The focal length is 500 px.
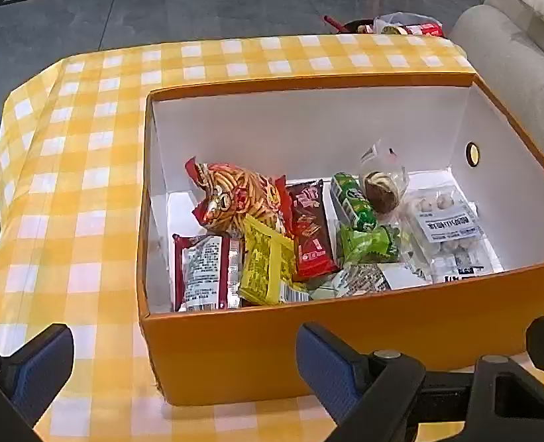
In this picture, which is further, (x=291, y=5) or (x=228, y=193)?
(x=291, y=5)

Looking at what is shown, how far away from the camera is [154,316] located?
0.24 m

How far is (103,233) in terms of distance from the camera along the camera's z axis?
42.2cm

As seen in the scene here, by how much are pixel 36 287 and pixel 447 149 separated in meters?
0.40

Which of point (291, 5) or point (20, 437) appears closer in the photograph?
point (20, 437)

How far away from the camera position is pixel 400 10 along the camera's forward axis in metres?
1.83

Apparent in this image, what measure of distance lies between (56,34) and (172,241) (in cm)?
160.8

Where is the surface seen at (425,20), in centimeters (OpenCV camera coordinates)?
(38.0, -46.8, 107.6)

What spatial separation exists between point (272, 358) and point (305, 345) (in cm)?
15.3

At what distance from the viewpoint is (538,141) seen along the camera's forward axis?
70.9cm

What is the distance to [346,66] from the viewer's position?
63.4cm

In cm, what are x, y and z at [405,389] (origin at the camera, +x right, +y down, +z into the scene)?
(2.6, 3.1, 8.6)

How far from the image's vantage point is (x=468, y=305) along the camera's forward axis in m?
0.27

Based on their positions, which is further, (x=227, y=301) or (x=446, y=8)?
(x=446, y=8)

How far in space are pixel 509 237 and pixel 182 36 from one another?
4.780 feet

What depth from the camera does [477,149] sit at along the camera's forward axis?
43.4 centimetres

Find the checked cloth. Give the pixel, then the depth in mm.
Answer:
(77, 196), 452 mm

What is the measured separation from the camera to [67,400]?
30.9 centimetres
